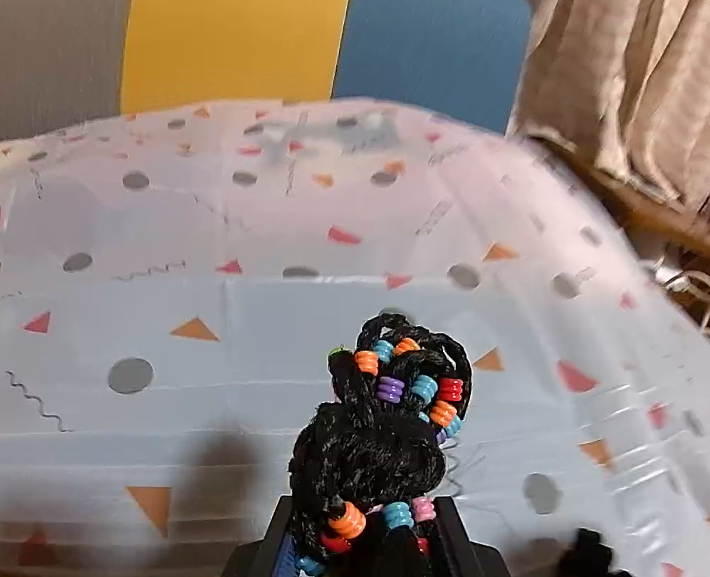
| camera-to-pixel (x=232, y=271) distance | 37 centimeters |
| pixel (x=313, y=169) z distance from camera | 54 centimeters |
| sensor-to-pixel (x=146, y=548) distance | 17 centimeters |
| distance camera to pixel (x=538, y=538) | 22 centimeters |
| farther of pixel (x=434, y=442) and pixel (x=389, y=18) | pixel (x=389, y=18) |
